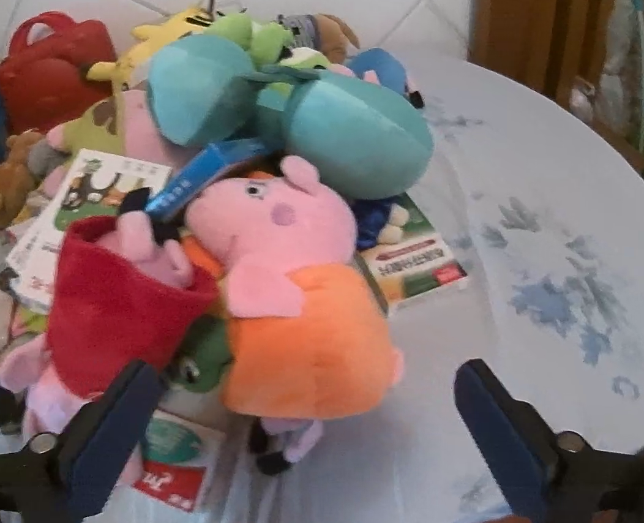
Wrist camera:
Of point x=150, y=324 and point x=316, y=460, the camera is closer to point x=150, y=324.
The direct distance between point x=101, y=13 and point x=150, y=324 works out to 0.82 metres.
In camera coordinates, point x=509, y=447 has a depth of 0.07 metres.
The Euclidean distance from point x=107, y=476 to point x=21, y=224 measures 0.39 metres.
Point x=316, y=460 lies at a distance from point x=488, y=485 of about 0.13 metres.
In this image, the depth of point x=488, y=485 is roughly 0.23 metres.
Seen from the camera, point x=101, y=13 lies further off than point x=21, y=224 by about 0.28 metres.
